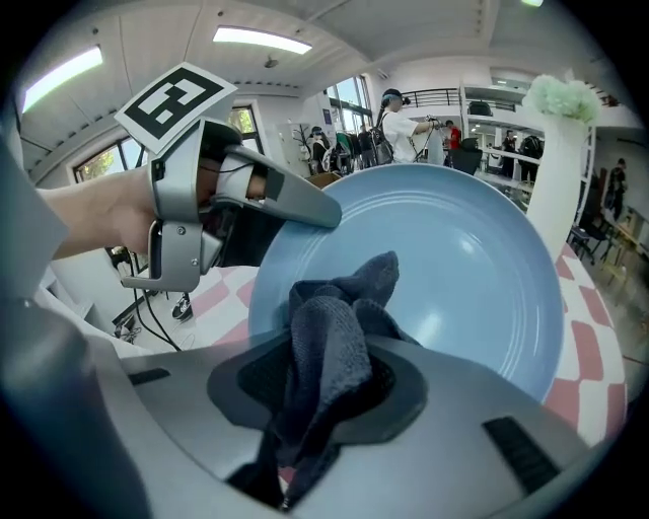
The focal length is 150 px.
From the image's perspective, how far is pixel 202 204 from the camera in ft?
0.289

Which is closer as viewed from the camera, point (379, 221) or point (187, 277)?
point (187, 277)

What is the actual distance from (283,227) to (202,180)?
0.070 m

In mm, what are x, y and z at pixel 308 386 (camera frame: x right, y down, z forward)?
(-8, 80, 76)

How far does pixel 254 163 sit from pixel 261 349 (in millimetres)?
111

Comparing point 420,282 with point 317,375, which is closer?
point 317,375

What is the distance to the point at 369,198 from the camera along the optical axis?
14.5 centimetres

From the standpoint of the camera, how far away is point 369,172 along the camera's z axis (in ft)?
0.432

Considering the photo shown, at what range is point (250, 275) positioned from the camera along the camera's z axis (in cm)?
26.8

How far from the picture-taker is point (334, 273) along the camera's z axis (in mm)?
146

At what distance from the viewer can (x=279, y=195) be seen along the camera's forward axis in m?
0.096

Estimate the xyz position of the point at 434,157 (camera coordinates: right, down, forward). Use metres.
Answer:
(1.141, -0.998, 1.200)

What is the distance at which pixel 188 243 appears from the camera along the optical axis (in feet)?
0.259

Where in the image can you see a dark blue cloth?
(330, 350)

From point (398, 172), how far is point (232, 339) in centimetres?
26.3

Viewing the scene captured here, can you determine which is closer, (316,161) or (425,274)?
(425,274)

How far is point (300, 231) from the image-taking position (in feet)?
0.442

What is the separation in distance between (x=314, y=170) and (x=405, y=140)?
2088 mm
